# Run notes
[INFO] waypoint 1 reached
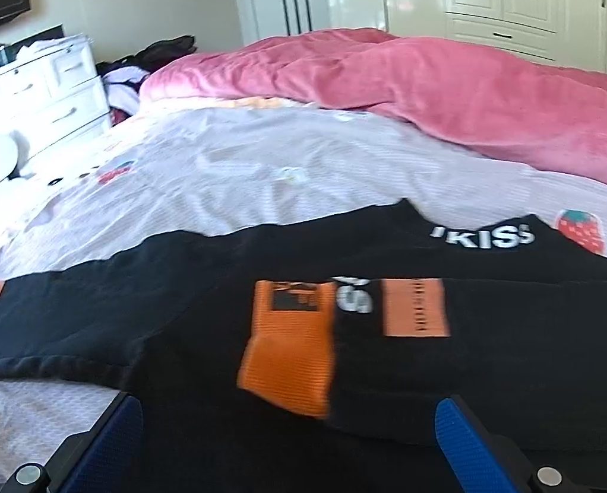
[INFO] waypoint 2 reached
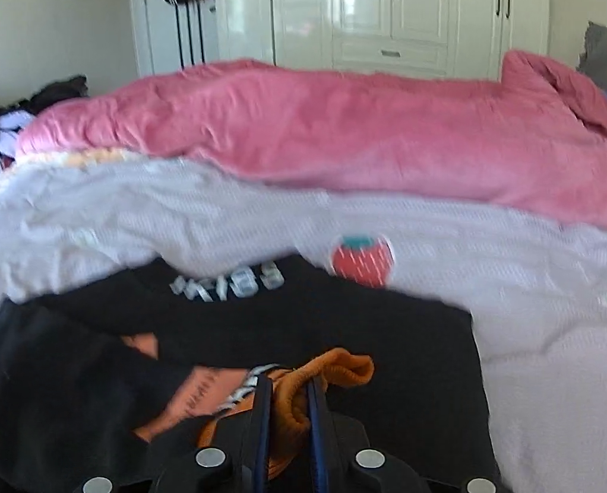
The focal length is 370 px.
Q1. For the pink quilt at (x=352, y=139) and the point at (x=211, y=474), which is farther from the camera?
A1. The pink quilt at (x=352, y=139) is further away.

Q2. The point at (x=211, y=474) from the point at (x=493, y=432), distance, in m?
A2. Straight line: 0.203 metres.

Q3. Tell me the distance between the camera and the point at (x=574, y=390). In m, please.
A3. 0.206 metres.

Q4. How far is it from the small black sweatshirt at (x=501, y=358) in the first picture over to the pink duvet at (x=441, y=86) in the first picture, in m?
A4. Best guess: 0.430 metres.

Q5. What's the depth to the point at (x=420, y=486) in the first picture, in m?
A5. 0.138 metres or so.

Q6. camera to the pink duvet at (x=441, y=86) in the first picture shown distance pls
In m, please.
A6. I'd say 0.478 metres.

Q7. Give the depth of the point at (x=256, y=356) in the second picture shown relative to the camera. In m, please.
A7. I'd estimate 0.234 metres.

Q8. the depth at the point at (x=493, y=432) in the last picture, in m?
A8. I'd estimate 0.189 metres.

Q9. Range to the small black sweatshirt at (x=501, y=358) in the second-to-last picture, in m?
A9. 0.190 metres or so.

